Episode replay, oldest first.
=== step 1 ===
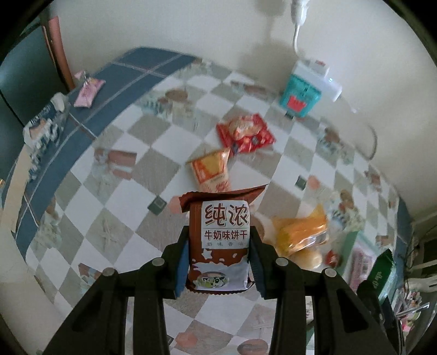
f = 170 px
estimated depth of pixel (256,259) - 8 cm
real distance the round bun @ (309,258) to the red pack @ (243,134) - 22 cm
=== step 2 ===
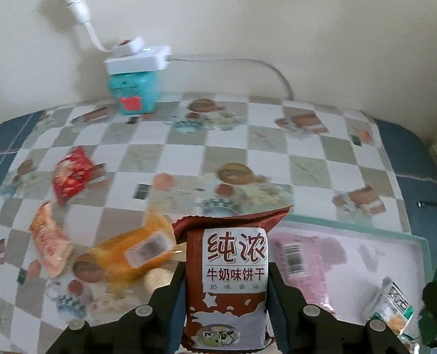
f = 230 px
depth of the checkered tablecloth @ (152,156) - 35 cm
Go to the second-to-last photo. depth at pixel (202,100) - 32 cm
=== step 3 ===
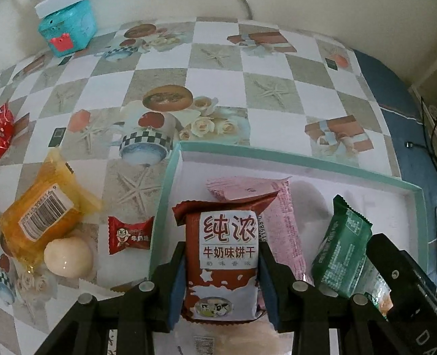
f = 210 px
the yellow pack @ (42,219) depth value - 11 cm
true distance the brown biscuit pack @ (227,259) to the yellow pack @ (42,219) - 14 cm
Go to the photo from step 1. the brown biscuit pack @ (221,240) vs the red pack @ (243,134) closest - the brown biscuit pack
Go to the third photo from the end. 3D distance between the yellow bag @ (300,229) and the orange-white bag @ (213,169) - 14 cm
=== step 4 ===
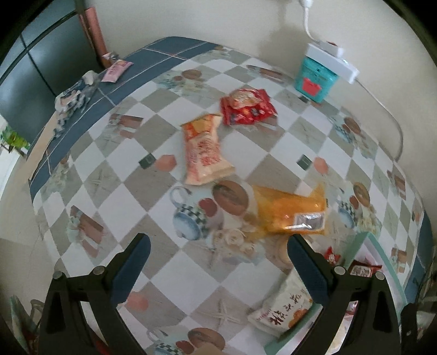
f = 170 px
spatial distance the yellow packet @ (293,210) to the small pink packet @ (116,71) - 51 cm
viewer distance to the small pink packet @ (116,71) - 31 cm
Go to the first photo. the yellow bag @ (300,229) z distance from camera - 20 cm
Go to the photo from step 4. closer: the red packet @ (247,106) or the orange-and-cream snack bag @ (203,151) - the orange-and-cream snack bag
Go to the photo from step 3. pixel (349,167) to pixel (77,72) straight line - 36 cm
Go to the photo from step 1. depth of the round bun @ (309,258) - 20 cm
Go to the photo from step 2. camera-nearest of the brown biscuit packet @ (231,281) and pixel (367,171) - the brown biscuit packet @ (231,281)
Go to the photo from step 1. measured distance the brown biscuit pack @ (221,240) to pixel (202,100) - 31 cm
